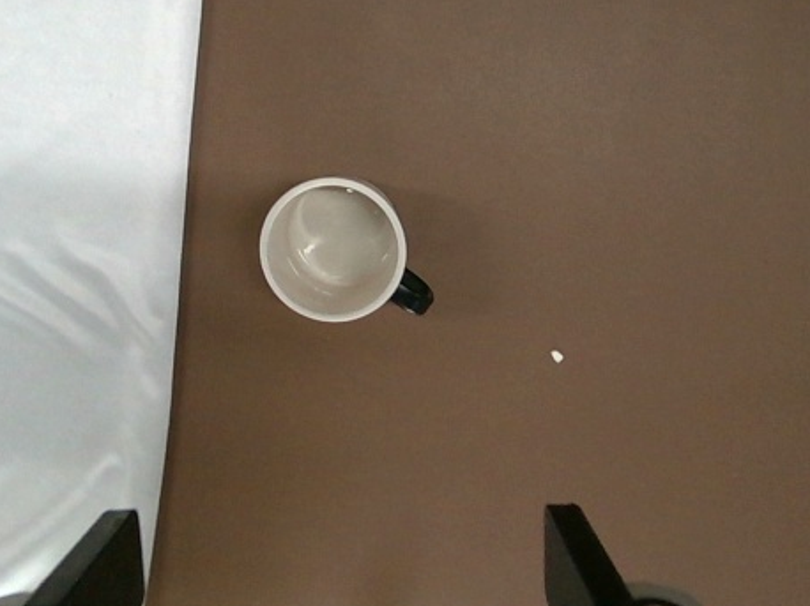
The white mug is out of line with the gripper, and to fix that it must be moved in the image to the right.
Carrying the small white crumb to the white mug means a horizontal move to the left in the frame.
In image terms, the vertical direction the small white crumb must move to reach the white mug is up.
